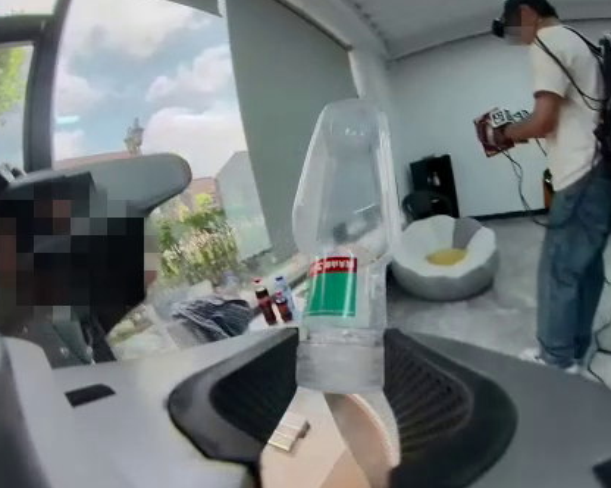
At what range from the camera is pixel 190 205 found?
912 mm

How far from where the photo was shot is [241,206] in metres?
1.088

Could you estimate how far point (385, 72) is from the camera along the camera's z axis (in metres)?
2.454

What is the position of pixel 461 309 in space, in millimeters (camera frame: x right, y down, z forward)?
(1005, 453, 1217)

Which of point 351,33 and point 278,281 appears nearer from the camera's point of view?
point 278,281

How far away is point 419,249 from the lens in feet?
5.587

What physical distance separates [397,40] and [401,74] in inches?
20.10

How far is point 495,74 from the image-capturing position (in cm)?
177.2

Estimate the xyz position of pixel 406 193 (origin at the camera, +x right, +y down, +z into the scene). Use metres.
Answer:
(1.263, -0.636, 2.560)

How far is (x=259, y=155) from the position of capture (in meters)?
1.124

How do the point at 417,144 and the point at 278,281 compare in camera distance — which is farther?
the point at 417,144

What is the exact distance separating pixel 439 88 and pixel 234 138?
3.050 metres

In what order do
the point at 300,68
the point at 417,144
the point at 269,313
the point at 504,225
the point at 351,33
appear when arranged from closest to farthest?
the point at 269,313, the point at 300,68, the point at 351,33, the point at 504,225, the point at 417,144

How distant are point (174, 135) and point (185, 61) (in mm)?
393

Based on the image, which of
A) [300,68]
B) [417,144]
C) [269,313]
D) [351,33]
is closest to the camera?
[269,313]

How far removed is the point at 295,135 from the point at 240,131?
0.428 metres

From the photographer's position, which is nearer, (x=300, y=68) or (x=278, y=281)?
(x=278, y=281)

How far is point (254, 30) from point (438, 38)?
2.731m

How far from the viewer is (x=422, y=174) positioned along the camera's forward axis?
8.379 feet

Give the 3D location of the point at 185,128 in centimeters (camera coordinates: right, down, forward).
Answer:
(-54.2, -49.1, 86.3)

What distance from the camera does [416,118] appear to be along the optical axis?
2685 mm

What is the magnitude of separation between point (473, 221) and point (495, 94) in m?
2.064

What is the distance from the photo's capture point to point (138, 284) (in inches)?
5.37
